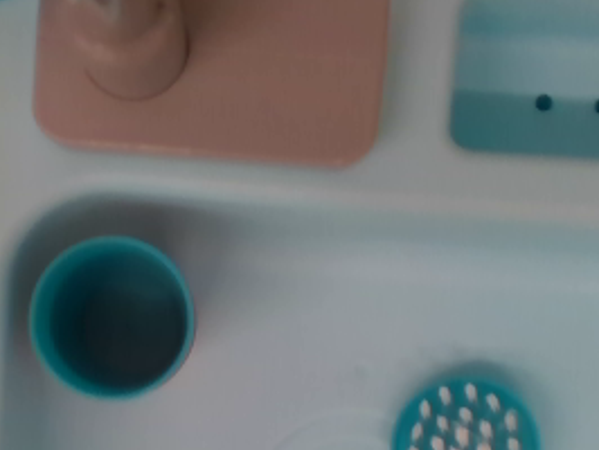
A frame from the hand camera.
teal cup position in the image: 111,320
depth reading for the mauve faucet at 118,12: 26.6 cm
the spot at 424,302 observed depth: 41.3 cm
